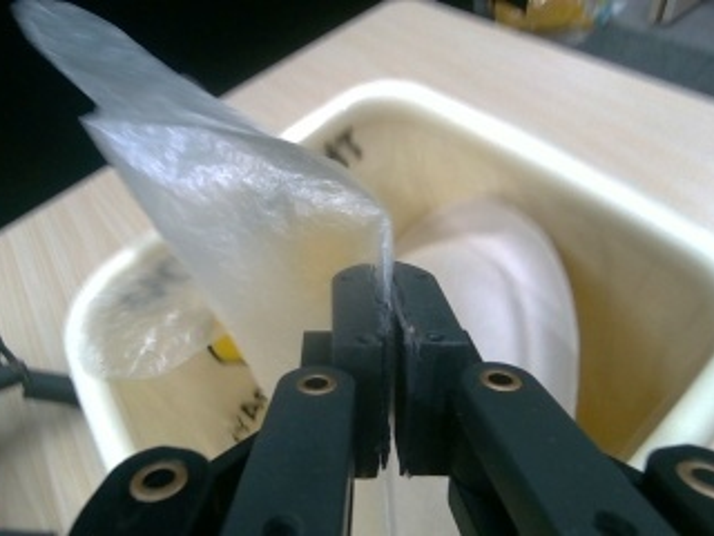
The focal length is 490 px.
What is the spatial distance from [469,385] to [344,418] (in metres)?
0.019

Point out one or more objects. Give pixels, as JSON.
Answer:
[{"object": "thin clear plastic bag", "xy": [230, 213]}]

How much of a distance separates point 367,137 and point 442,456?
15.2 centimetres

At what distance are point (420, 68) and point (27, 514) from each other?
0.455 metres

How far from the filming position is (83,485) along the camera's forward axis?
27.6 cm

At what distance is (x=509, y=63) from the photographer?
435 millimetres

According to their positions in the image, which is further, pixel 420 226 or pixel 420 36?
pixel 420 36

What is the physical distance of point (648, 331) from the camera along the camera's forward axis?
0.517 ft

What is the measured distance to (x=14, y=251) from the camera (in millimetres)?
415

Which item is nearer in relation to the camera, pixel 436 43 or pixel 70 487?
pixel 70 487

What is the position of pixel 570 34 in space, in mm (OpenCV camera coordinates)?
(610, -669, 1411)

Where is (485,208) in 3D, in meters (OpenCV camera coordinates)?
(0.049, -0.023, 0.187)

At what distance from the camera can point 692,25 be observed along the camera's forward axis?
4.535 ft

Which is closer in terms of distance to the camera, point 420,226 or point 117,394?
point 117,394

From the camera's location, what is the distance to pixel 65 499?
27.3 cm

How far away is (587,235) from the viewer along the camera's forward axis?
0.159m

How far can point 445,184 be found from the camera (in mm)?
206

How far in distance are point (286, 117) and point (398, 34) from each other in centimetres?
15.4
